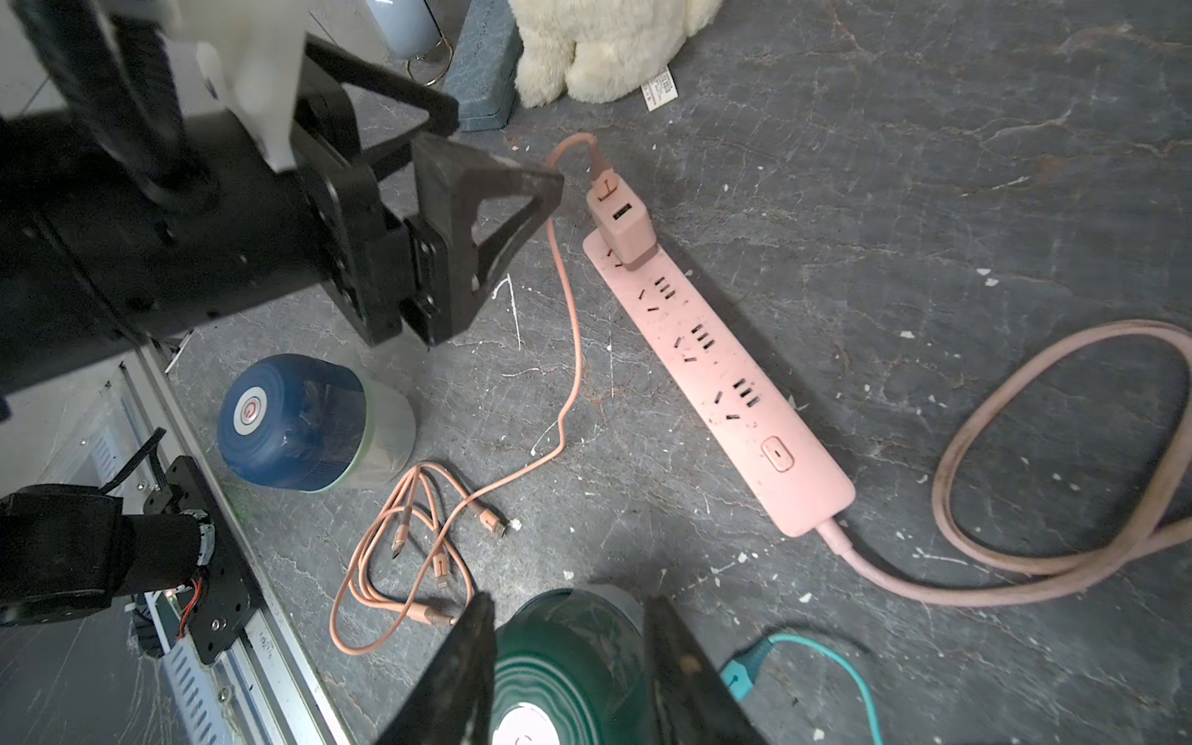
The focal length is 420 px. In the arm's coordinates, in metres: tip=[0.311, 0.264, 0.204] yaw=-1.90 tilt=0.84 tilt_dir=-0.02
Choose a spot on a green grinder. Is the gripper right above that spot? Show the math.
Green grinder: pixel (568, 691)
Where the gripper would land: (671, 557)
Error right in the picture ≈ -0.029 m
Error up in the picture ≈ -0.041 m
Picture right, in the arm's axes = (cos(yaw), sin(yaw)) = (cos(-1.90), sin(-1.90)) = (-0.323, -0.946)
Picture up, in the arm's axes = (-sin(yaw), cos(yaw)) = (0.946, -0.323)
Move = error right × picture right + error up × picture up = -0.029 × (-0.323, -0.946) + (-0.041) × (0.946, -0.323) = (-0.029, 0.041) m
Goal = tip + move = (0.311, 0.264) + (-0.029, 0.041) = (0.282, 0.305) m
Length of the move = √((-0.029)² + 0.041²) = 0.050 m
Lined up (within 0.02 m)? 0.050 ≥ 0.02, so no
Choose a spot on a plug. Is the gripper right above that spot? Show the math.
Plug: pixel (618, 210)
Where the gripper would land: (671, 557)
Error right in the picture ≈ -0.012 m
Error up in the picture ≈ 0.188 m
Picture right, in the arm's axes = (cos(yaw), sin(yaw)) = (cos(-1.90), sin(-1.90)) = (-0.323, -0.946)
Picture up, in the arm's axes = (-sin(yaw), cos(yaw)) = (0.946, -0.323)
Move = error right × picture right + error up × picture up = -0.012 × (-0.323, -0.946) + 0.188 × (0.946, -0.323) = (0.182, -0.049) m
Goal = tip + move = (0.311, 0.264) + (0.182, -0.049) = (0.493, 0.215) m
Length of the move = √(0.182² + (-0.049)²) = 0.188 m
Lined up (within 0.02 m)? 0.188 ≥ 0.02, so no
